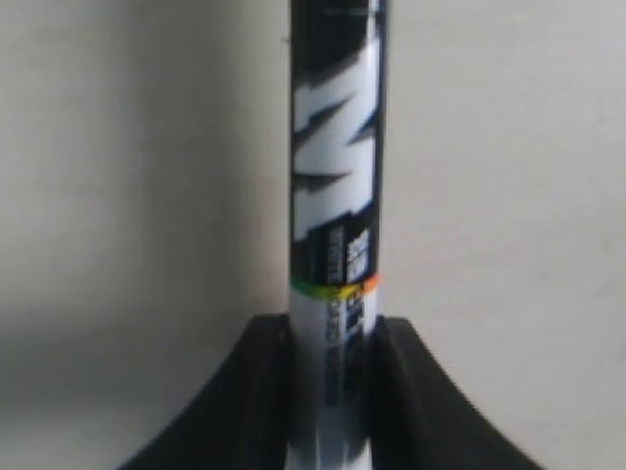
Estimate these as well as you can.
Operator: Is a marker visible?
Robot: Yes.
